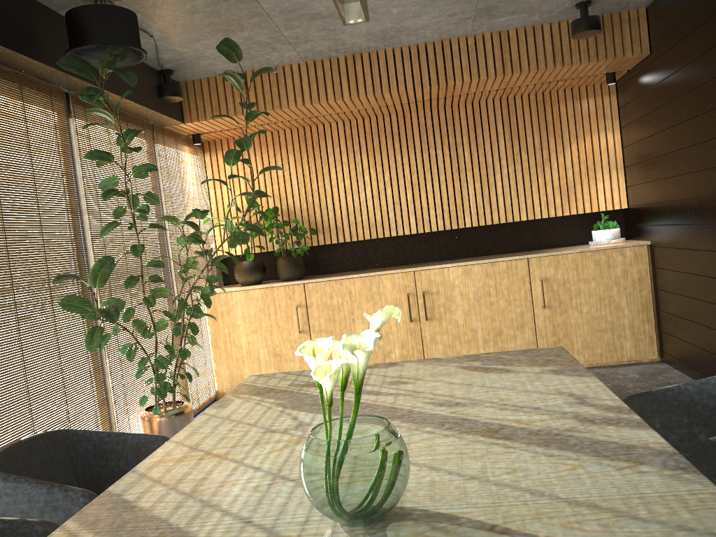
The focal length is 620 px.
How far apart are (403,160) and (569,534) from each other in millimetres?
6184

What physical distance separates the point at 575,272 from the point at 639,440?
4865 millimetres

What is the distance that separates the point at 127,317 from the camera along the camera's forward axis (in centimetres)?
488

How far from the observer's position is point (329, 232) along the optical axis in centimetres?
750

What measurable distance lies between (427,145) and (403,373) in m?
4.71

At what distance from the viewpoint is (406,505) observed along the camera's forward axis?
1679 millimetres

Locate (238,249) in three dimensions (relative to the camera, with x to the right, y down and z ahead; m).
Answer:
(-1.47, -0.24, 7.63)

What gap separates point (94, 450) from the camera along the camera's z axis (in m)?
2.99

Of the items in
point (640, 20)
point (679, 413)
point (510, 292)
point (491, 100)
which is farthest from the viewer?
point (491, 100)

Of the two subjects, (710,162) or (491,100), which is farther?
(491,100)

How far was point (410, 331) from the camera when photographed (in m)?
6.82

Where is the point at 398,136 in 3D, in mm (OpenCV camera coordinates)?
(495, -1595, 7504)

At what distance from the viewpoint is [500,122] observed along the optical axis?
7.15 meters

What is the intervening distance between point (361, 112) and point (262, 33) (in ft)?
6.14

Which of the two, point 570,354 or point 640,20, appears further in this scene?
point 640,20

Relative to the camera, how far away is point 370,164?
7.37 m

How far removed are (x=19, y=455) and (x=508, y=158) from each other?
5.88 m

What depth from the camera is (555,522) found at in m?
1.49

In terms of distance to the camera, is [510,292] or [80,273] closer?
[80,273]

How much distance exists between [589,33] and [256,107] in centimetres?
323

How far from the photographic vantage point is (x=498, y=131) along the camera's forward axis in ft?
23.5

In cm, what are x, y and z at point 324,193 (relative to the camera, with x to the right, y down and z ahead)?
(-40, -91, 747)

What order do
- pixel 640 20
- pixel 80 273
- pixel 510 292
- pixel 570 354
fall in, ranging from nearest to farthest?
pixel 570 354 → pixel 80 273 → pixel 640 20 → pixel 510 292
